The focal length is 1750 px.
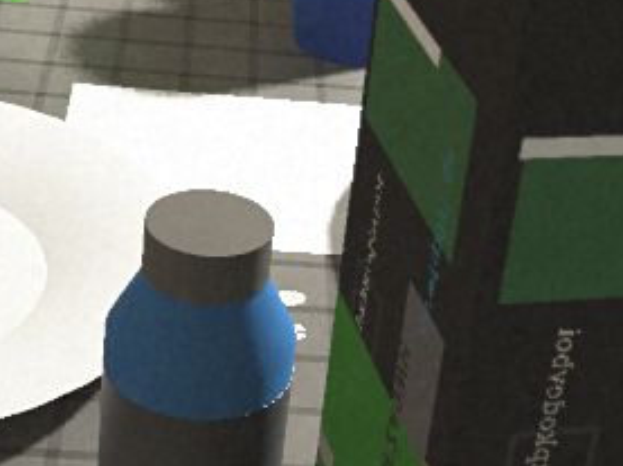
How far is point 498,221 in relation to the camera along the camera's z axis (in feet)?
0.900

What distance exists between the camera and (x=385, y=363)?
329 millimetres

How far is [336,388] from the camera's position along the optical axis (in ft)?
1.192

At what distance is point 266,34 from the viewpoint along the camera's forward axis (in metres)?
0.725

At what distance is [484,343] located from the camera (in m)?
0.287

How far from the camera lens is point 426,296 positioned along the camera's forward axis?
30.5 cm

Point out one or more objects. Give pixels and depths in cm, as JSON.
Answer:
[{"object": "bottle", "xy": [194, 406], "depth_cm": 40.2}]
